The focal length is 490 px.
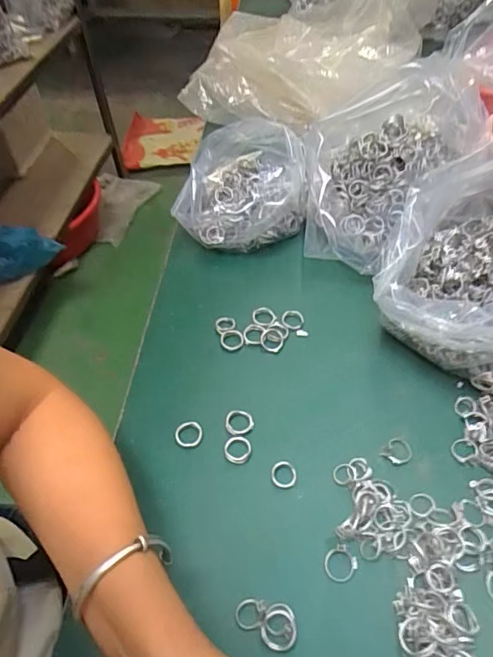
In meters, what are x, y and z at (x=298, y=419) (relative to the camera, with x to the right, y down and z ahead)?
(0.045, 0.079, 0.423)

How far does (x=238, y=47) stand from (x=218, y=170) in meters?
0.280

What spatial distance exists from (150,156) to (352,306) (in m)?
1.629

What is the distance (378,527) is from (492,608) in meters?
0.086

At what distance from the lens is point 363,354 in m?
0.465

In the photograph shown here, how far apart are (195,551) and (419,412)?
0.220 m

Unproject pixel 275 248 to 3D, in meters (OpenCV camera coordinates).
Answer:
(0.034, -0.093, 0.568)

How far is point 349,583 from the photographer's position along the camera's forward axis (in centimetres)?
33.5

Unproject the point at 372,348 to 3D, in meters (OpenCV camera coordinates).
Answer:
(0.121, 0.019, 0.469)

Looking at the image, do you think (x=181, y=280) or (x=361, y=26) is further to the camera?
(x=361, y=26)

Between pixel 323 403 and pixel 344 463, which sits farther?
pixel 323 403

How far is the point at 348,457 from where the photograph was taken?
39.6cm

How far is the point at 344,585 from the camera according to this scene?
0.334 m

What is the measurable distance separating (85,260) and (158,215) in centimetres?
35.3

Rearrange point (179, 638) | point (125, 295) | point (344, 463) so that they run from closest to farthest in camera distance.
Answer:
point (179, 638) → point (344, 463) → point (125, 295)

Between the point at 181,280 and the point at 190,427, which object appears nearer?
the point at 190,427

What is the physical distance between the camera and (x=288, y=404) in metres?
0.431

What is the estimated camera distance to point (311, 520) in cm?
36.2

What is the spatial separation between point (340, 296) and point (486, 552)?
26.0 cm

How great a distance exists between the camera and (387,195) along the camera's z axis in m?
0.521

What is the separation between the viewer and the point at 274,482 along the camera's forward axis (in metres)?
0.382

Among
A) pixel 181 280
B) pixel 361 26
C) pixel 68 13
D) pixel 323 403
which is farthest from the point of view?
pixel 68 13

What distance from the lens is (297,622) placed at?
31.9 centimetres
